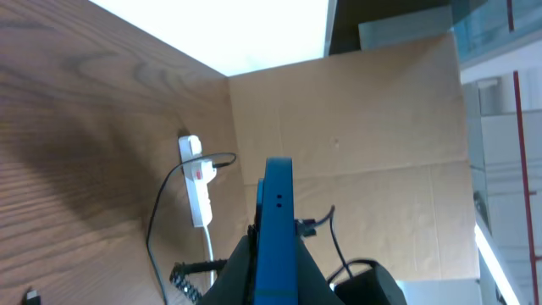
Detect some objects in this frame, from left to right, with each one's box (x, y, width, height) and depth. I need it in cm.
- white power plug: [179, 136, 38, 91]; 59.2 cm
- cardboard sheet: [230, 35, 248, 245]; 91.9 cm

